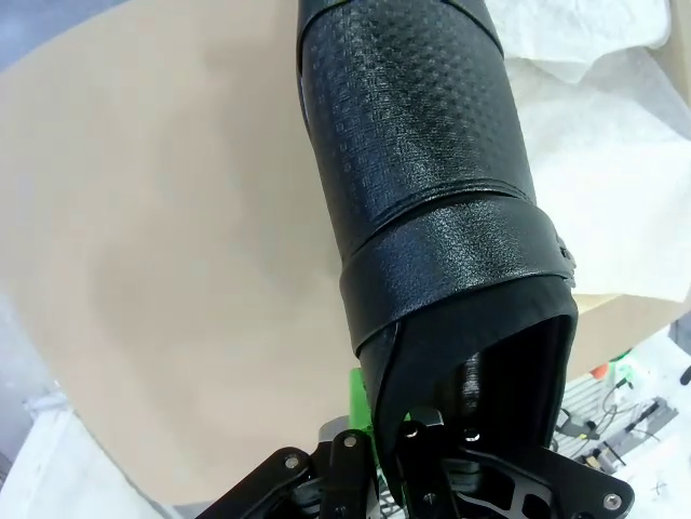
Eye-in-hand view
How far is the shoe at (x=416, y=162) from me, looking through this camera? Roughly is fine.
0.10 meters
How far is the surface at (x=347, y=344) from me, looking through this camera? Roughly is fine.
0.42 meters
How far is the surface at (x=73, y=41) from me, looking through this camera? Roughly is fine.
0.24 meters
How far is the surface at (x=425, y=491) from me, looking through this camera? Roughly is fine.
0.08 meters
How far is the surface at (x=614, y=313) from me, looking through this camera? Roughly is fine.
0.50 meters
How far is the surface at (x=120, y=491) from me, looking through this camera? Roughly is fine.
0.46 meters
